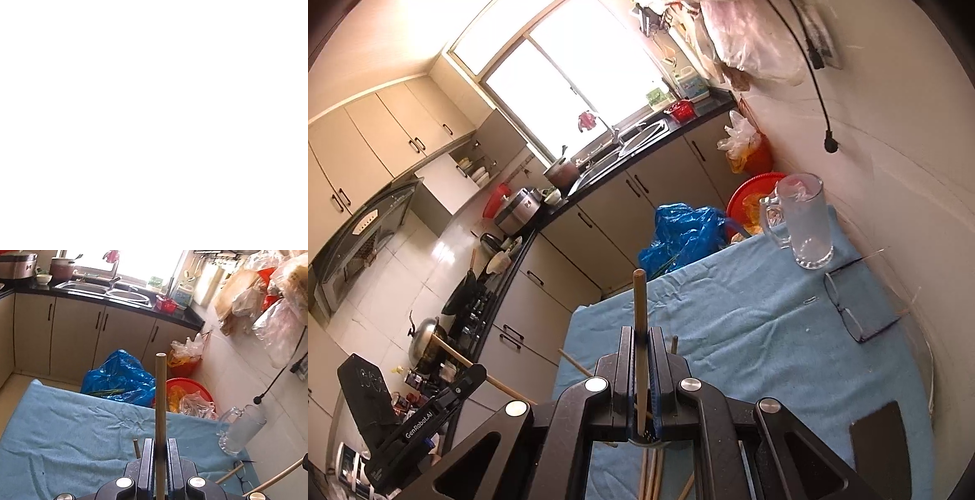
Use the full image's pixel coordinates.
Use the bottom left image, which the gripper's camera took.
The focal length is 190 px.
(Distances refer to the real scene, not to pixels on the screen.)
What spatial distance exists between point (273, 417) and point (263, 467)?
20.0 centimetres

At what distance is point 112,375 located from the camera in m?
0.891

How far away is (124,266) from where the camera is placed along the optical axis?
1621mm

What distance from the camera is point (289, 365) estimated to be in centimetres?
59.1

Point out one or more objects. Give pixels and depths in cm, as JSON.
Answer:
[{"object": "blue cloth", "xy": [61, 436], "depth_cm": 39.0}]

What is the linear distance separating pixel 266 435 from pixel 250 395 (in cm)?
21.1

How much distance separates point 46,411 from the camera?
42.9cm

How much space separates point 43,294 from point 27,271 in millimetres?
259

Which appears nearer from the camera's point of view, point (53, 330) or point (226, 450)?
point (226, 450)

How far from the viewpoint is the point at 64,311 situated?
3.958 ft

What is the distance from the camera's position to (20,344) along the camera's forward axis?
128.4cm

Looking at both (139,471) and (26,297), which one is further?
(26,297)

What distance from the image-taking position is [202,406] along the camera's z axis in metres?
0.937

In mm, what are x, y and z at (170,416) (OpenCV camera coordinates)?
(49, 125, 580)

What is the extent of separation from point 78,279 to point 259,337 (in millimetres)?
1578

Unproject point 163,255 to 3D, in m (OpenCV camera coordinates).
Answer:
(0.083, -1.146, 1.600)

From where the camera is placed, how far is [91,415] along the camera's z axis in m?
0.475

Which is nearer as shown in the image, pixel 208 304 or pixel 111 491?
pixel 111 491
